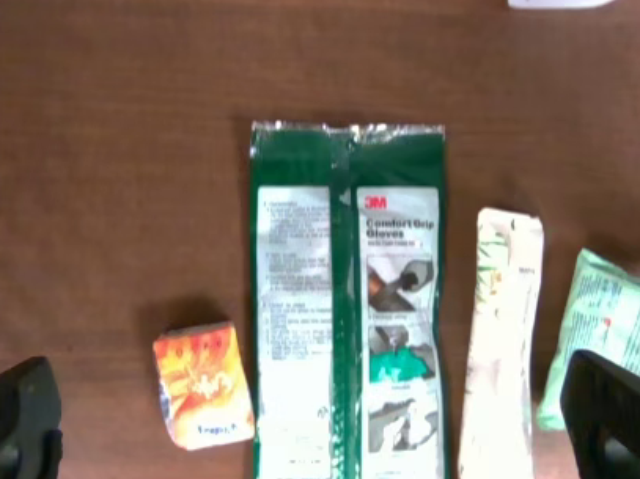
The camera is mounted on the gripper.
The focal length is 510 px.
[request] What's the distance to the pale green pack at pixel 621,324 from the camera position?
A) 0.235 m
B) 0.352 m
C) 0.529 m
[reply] B)
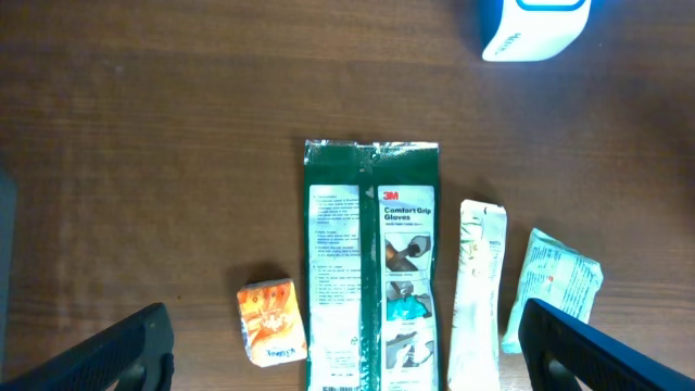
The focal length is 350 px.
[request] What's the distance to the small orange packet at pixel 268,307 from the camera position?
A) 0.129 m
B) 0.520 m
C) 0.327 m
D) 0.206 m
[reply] C)
